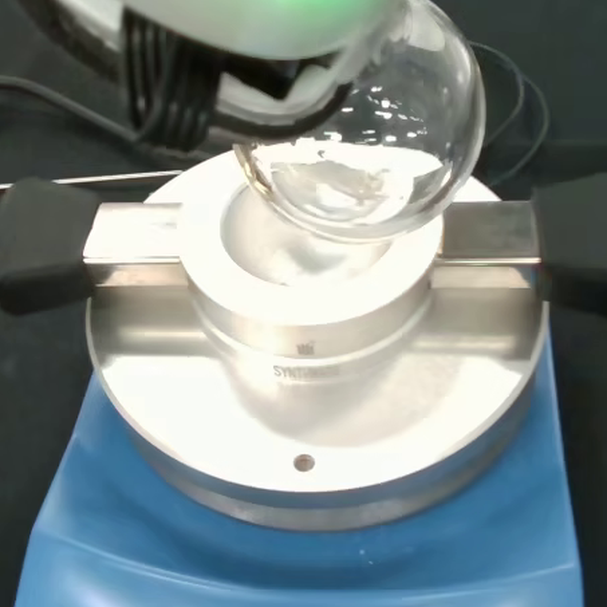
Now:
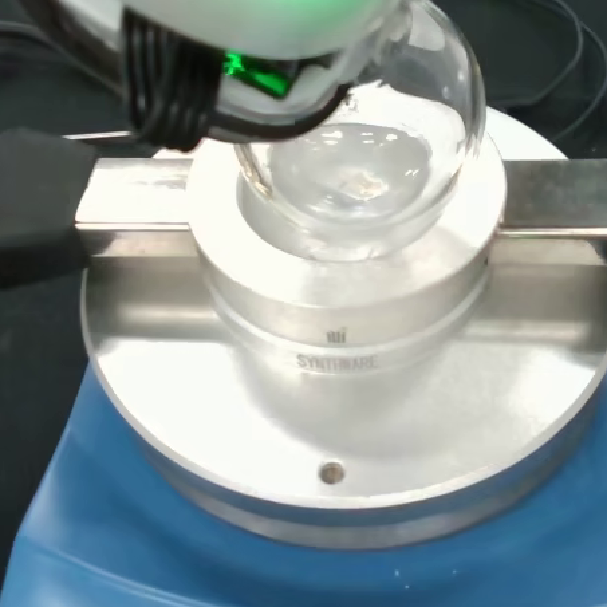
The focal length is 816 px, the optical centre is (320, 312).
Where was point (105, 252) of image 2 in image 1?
[108, 282]
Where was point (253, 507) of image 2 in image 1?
[238, 494]
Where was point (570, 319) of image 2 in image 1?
[500, 333]
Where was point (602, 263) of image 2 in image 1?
[524, 286]
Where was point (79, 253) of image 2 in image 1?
[87, 283]
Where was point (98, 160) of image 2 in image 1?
[100, 204]
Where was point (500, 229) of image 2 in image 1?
[439, 259]
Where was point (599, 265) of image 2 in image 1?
[522, 288]
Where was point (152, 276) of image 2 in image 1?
[148, 302]
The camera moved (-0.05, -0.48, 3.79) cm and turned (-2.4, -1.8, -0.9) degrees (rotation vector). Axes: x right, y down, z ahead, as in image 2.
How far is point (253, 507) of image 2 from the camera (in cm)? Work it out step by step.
In image 1: (238, 494)
Lens distortion: small
Without the rotation = (238, 494) rotated by (2.4, 1.8, 0.9) degrees = (262, 457)
Shift in y = 457 − 507 = -50 px
Pixels from centre = 457 − 312 = 145 px
Depth = (focal length × move down − pixels from centre × move ahead) / shift = (816 × (-0.48) − 145 × 3.79) / (-50) = (-391.68 − 549.55) / (-50) = -941.23 / (-50) = 18.8 cm
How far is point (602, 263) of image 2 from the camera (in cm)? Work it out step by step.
In image 1: (524, 286)
Lens distortion: small
Without the rotation = (524, 286) rotated by (2.4, 1.8, 0.9) degrees = (553, 255)
Shift in x = 553 − 602 = -49 px
Pixels from centre = 553 − 320 = 233 px
Depth = (focal length × move right − pixels from centre × move ahead) / shift = (816 × (-0.05) − 233 × 3.79) / (-49) = (-40.8 − 883.07) / (-49) = -923.87 / (-49) = 18.9 cm
